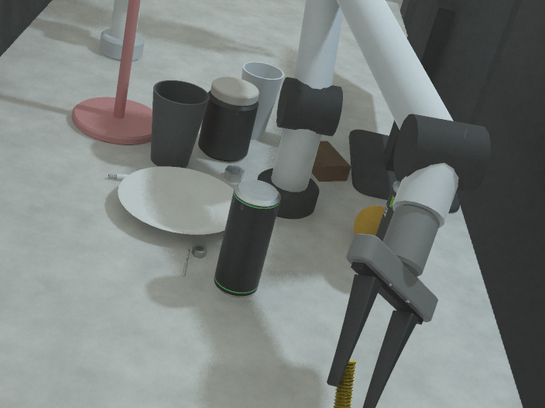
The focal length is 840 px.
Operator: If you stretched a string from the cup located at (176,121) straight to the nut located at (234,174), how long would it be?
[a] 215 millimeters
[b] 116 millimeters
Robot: b
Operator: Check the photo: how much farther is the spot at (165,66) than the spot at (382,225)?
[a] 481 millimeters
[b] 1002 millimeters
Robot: a
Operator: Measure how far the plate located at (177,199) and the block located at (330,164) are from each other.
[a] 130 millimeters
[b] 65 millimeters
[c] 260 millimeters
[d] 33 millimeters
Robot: c
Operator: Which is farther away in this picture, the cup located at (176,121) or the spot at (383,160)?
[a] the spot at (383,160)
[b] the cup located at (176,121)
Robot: a
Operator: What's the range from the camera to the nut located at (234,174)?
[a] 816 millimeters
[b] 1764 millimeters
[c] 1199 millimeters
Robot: c
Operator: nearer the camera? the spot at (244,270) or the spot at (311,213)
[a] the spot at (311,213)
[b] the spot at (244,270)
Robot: b
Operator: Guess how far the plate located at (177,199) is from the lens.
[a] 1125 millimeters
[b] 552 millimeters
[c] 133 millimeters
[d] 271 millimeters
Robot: a
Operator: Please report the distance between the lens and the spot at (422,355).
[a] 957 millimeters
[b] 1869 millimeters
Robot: a
